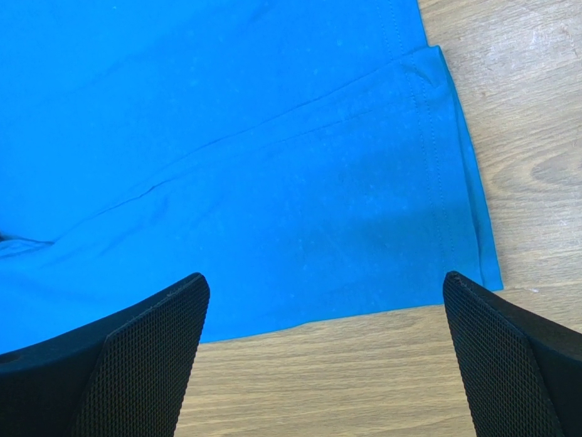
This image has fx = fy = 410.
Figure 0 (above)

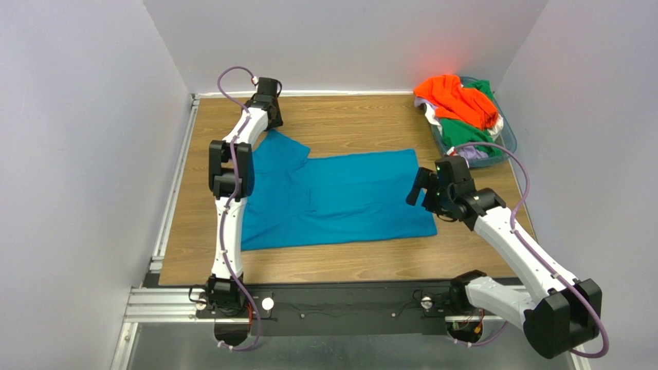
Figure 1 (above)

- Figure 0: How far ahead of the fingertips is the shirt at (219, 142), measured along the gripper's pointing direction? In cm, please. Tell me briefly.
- Approx. 13.1 centimeters.
